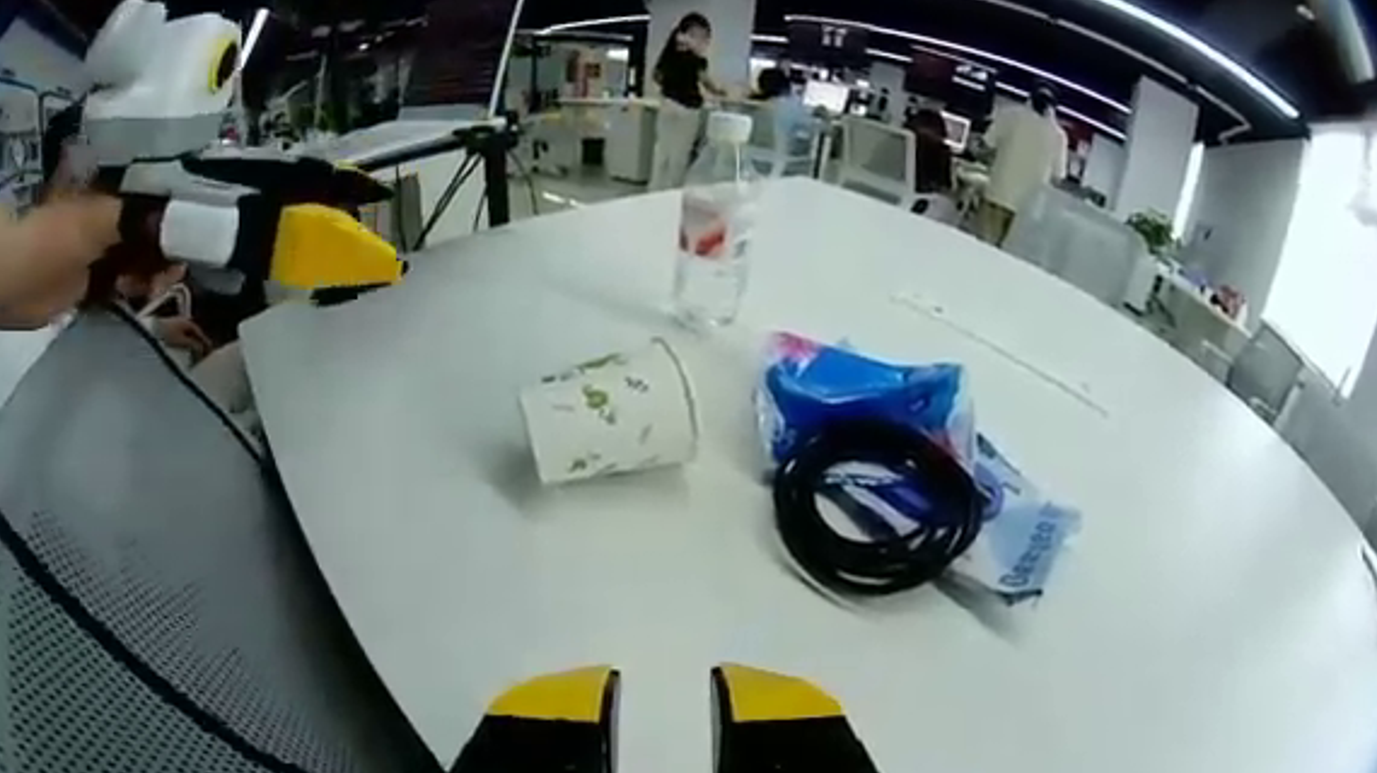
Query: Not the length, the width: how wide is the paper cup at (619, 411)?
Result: I'd put it at 8.1 cm.
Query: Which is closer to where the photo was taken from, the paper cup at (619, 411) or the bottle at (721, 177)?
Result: The paper cup is closer.
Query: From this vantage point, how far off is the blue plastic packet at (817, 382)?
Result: It's roughly 29.5 cm from the lens.
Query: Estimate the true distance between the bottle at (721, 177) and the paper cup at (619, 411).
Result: I'd say 20.9 cm.
